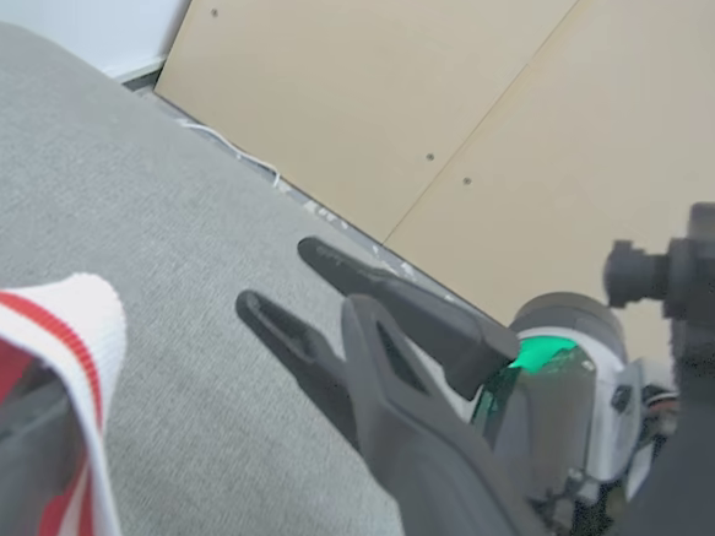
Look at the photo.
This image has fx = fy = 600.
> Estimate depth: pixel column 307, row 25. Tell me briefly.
It's roughly 103.3 cm from the lens.
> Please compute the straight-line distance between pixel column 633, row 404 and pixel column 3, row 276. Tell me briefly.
approx 26.3 cm
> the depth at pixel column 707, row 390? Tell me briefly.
It's 16.4 cm away.
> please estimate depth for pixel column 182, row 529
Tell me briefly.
Roughly 23.5 cm.
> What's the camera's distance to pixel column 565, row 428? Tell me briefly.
Estimated at 20.7 cm.
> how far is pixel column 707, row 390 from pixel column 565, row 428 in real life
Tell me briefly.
About 5.1 cm apart.
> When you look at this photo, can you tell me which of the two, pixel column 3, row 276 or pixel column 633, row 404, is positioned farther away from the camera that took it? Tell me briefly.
Probably pixel column 3, row 276.
